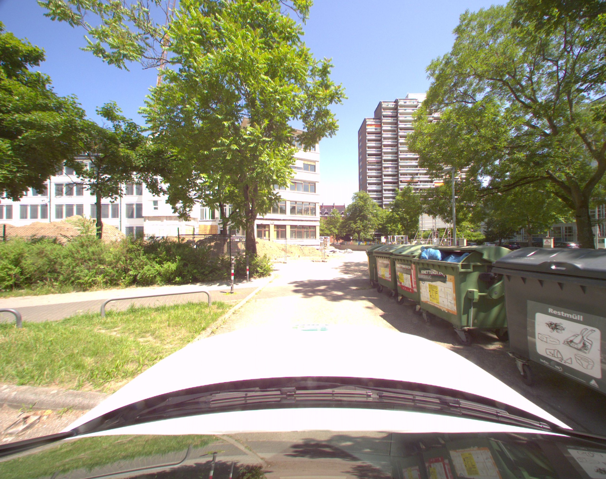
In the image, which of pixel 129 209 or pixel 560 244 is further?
pixel 129 209

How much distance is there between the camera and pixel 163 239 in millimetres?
9216

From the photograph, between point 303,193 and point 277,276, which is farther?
point 303,193

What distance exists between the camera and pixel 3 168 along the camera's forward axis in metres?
7.48

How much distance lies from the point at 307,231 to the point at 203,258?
36928 mm

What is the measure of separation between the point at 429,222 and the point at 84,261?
3444 centimetres

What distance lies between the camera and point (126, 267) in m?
8.28

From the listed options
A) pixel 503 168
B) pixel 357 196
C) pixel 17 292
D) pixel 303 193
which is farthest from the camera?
pixel 357 196

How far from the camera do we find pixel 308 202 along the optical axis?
40994 mm

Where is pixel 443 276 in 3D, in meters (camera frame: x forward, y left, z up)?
(3.55, -2.14, -0.59)

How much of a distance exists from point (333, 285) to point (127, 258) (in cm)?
745

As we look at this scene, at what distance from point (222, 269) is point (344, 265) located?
9.14 meters

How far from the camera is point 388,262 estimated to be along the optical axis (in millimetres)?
6184

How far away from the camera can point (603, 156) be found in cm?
1101

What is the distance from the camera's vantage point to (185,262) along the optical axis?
9.20m

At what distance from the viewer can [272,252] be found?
2389 cm

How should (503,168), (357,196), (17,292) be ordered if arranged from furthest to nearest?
(357,196) → (503,168) → (17,292)

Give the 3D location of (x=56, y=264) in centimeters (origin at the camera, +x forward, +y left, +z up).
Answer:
(728, 805, -82)

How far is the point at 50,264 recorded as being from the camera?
7218 millimetres

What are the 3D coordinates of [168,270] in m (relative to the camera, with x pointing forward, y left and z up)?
(8.39, 5.13, -1.19)

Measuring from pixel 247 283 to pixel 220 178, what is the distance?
3.66 metres

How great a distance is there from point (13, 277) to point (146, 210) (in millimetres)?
36364
